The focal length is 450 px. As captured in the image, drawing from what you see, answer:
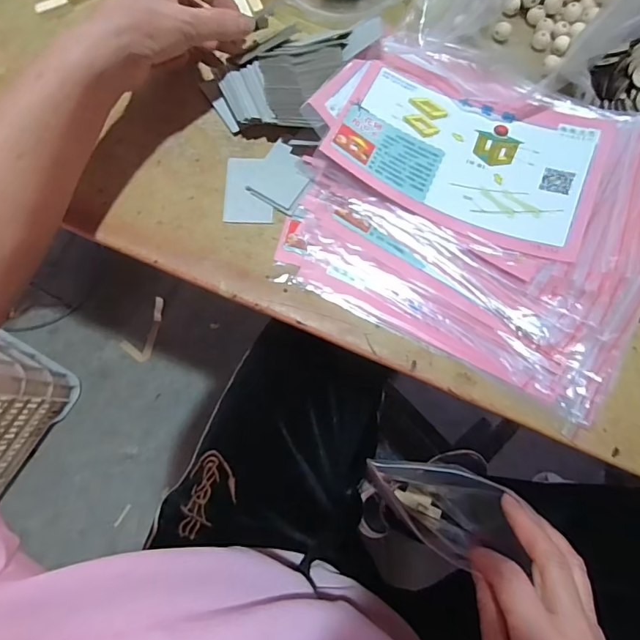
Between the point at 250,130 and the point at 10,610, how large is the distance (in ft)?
1.153

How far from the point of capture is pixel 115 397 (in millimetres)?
1080

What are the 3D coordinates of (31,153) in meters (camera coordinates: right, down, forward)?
(-0.181, -0.107, 0.283)

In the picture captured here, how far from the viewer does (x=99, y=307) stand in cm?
114.4

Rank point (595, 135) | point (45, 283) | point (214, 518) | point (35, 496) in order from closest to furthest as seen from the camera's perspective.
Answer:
1. point (595, 135)
2. point (214, 518)
3. point (35, 496)
4. point (45, 283)

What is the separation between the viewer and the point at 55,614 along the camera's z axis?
0.226m

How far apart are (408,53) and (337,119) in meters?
0.108

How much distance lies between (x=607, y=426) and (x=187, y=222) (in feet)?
1.171

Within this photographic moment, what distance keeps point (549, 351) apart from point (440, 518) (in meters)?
0.288

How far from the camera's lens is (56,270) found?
1.126m

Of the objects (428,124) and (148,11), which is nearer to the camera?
(148,11)

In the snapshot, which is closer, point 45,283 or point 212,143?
point 212,143

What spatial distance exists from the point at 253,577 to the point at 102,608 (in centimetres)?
12.0

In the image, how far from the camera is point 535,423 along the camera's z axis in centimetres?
32.9

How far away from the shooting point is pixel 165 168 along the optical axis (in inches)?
15.11

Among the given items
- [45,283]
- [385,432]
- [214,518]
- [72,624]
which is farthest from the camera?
[45,283]

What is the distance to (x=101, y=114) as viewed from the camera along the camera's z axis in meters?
0.318

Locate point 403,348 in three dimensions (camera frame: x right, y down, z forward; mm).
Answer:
(64, 19, 342)

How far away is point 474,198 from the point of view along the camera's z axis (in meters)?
0.357

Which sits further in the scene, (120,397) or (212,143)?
(120,397)

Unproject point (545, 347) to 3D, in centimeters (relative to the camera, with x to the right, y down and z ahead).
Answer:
(16.6, 1.8, 32.8)

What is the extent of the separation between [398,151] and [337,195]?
0.206ft

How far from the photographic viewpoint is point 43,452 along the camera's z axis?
41.47 inches
